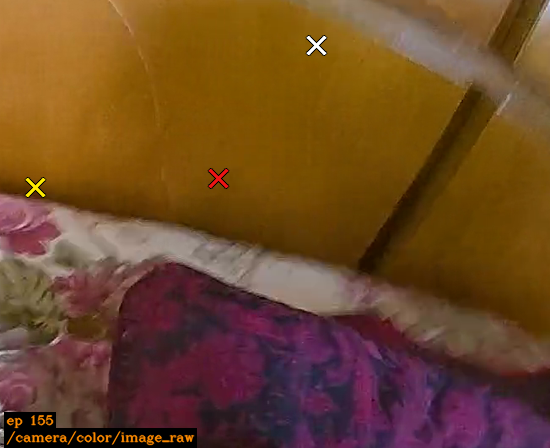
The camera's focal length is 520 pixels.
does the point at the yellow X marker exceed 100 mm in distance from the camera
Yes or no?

yes

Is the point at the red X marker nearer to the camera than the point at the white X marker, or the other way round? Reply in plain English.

The point at the white X marker.

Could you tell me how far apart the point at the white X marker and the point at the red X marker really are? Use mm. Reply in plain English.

I'd say 94 mm.

